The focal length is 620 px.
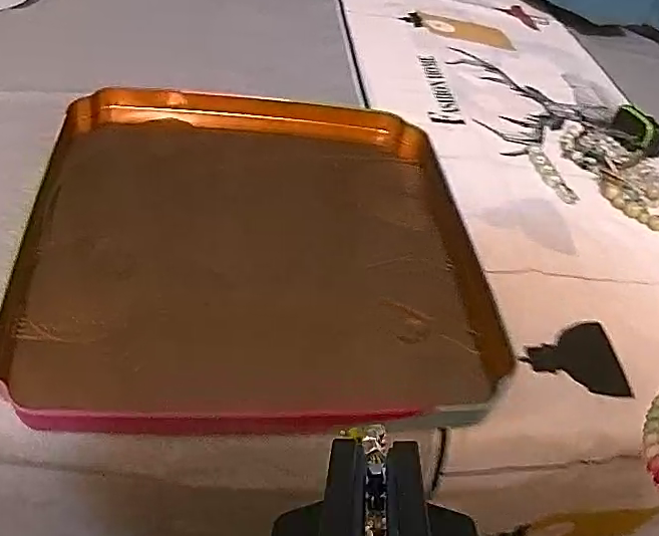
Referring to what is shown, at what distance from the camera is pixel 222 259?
0.331 metres

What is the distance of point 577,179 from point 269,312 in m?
0.289

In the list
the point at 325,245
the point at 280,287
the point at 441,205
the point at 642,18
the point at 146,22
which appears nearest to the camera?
the point at 280,287

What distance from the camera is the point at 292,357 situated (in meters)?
0.295

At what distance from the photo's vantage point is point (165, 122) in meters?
0.414

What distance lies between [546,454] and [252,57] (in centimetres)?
38.7

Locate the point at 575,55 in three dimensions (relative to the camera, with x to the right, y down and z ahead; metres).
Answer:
(0.292, -0.260, 0.674)

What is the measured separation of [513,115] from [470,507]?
34.4cm

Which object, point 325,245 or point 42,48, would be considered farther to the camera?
point 42,48

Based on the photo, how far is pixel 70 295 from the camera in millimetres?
297

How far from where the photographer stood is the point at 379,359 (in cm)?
30.2

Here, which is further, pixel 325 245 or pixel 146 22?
pixel 146 22

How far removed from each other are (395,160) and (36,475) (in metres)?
0.305

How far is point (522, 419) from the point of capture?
29.0 cm

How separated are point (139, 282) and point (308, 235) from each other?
0.331ft

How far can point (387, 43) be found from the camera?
0.572 metres

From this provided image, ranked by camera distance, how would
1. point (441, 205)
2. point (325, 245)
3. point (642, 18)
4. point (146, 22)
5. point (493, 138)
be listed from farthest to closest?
1. point (642, 18)
2. point (146, 22)
3. point (493, 138)
4. point (441, 205)
5. point (325, 245)

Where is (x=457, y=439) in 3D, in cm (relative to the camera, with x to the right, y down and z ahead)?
(6.0, 8.1, 28.0)

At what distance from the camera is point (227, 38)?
1.709 feet

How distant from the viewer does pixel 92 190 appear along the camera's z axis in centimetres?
35.3

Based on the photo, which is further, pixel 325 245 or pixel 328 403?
pixel 325 245

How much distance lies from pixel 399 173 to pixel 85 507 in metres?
0.289

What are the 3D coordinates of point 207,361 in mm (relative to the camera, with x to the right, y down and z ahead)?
(-58, 44, 285)
